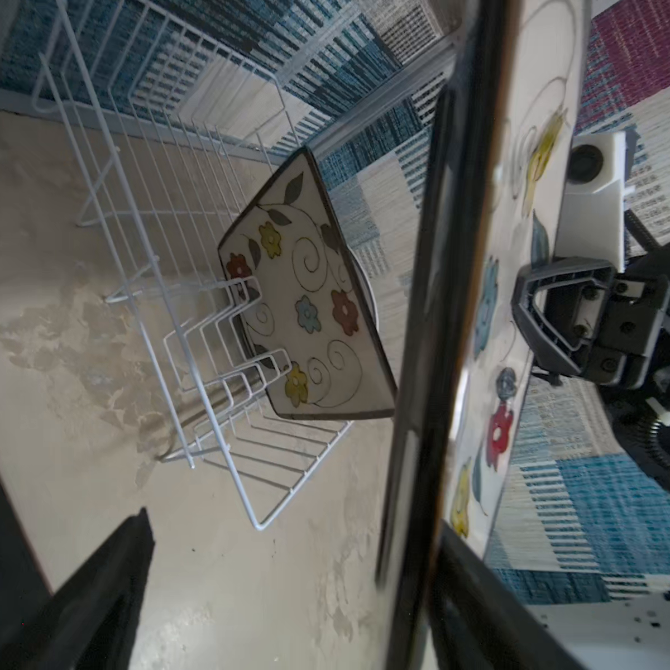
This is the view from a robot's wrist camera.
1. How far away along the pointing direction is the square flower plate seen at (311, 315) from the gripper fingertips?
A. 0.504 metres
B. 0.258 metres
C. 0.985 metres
B
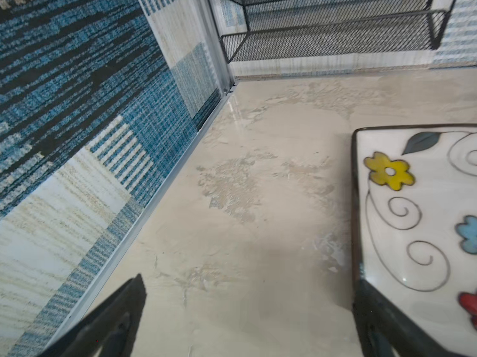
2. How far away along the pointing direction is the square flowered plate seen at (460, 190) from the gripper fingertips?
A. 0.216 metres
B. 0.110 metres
B
